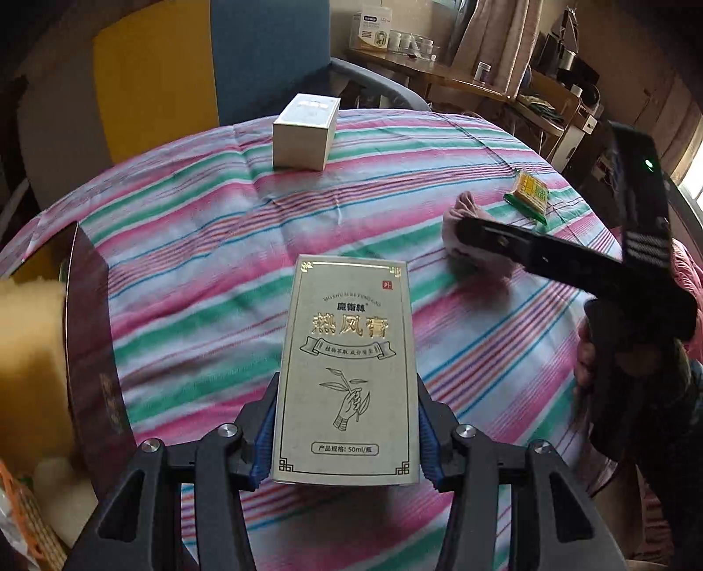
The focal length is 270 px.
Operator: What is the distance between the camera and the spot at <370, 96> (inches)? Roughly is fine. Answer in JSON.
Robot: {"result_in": 36}
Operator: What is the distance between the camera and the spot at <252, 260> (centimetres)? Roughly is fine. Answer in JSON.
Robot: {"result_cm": 18}
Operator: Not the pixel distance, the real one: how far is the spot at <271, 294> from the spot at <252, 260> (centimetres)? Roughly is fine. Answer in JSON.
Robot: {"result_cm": 3}
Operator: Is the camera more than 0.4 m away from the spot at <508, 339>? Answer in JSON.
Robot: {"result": false}
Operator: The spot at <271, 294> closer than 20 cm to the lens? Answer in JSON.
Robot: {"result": true}
